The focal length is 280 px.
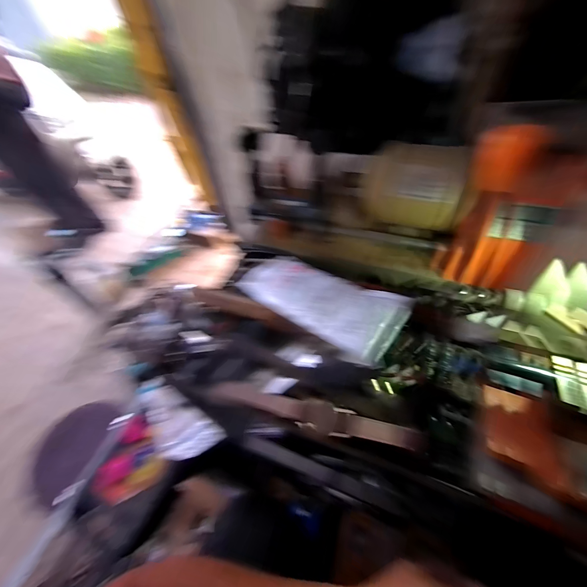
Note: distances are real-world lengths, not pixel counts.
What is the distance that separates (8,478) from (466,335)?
1669 mm

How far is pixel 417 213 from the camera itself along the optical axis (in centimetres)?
36.1

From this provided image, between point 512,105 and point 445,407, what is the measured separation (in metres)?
0.381

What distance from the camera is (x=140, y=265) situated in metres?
1.594

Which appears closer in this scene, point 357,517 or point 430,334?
point 430,334

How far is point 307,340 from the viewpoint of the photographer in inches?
13.57

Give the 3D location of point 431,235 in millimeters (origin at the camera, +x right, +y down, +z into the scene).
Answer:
(196, -83, 394)

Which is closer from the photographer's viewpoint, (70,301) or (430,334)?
(430,334)

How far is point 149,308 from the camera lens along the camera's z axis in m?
1.288

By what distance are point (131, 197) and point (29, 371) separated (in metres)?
1.512

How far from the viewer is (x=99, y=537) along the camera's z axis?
684mm

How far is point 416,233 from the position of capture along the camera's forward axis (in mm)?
398

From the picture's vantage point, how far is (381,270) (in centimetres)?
40.4

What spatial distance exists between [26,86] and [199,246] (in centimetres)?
140.6

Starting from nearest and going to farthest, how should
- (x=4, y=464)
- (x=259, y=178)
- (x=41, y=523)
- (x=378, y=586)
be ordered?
1. (x=378, y=586)
2. (x=259, y=178)
3. (x=41, y=523)
4. (x=4, y=464)

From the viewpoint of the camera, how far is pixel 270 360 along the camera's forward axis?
34.5 centimetres

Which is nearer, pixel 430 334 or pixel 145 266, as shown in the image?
pixel 430 334

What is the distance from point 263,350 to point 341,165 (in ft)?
0.921

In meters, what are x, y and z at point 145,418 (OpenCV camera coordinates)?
(-0.317, 0.268, 0.589)

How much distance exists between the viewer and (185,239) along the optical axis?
1.762 m

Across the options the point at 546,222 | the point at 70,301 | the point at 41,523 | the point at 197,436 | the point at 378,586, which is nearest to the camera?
the point at 378,586

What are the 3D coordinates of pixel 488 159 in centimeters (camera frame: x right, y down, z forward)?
(12.1, -8.4, 17.1)

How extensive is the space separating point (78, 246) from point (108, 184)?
0.622 metres
